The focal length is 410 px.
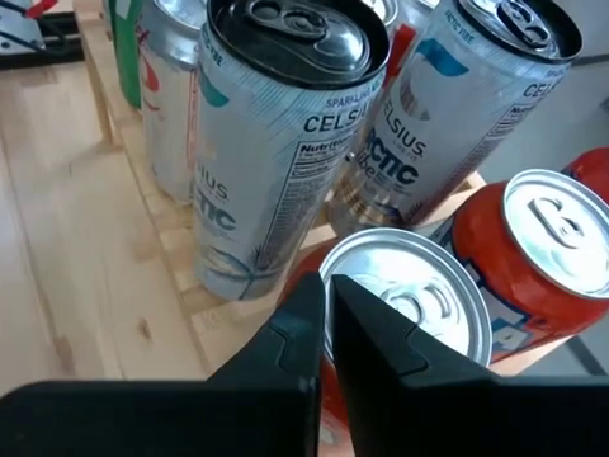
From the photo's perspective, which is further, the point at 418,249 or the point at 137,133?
the point at 137,133

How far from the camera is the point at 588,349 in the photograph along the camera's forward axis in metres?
1.50

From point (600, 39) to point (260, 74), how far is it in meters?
3.54

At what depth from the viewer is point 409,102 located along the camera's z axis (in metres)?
0.18

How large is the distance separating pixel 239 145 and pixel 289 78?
29mm

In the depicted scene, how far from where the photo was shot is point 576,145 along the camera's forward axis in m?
2.09

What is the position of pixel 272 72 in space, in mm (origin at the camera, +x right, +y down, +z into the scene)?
(-8, -40, 105)

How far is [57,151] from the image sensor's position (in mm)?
437

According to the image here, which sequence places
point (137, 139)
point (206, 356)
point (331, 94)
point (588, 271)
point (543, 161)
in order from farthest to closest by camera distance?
point (543, 161) > point (137, 139) > point (206, 356) > point (588, 271) > point (331, 94)

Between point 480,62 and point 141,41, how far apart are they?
137 millimetres

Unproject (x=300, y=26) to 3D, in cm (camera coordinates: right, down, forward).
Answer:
(-0.1, -5.8, 11.8)

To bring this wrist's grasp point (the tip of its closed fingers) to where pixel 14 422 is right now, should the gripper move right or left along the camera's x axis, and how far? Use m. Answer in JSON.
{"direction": "left", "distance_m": 0.032}

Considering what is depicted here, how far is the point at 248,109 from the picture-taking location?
11.3cm

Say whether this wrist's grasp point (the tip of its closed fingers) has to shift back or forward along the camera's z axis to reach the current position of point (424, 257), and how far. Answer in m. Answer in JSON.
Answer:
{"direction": "forward", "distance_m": 0.019}

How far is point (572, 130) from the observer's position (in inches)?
84.76

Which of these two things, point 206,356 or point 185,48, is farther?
point 206,356

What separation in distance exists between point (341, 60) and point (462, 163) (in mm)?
96

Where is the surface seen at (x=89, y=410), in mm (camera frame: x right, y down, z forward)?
(-18, 15, 33)

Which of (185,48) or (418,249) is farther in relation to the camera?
(185,48)

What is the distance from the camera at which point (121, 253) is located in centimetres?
39.9

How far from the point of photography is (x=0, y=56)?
0.46 meters

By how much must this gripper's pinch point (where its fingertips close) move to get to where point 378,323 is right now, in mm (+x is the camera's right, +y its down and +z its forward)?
(6, 0, -33)

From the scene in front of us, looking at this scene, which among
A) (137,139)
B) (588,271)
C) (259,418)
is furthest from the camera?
(137,139)

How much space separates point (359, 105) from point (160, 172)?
0.16m

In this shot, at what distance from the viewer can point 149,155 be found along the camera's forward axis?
23.8cm

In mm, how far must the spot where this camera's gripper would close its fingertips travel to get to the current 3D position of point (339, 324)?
19

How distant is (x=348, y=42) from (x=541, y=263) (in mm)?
96
